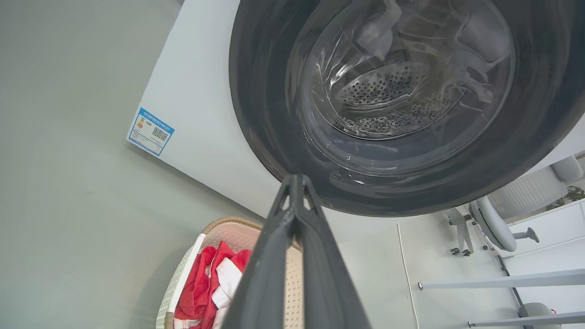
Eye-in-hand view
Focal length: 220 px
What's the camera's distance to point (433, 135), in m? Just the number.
0.415
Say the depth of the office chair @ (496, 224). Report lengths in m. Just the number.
1.709
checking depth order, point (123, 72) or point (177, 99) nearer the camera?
point (177, 99)
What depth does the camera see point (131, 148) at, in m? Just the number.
0.464
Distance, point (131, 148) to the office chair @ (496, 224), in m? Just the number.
2.354
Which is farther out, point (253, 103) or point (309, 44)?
point (253, 103)
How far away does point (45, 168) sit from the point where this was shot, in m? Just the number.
0.346
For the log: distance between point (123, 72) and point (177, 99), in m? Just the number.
0.225
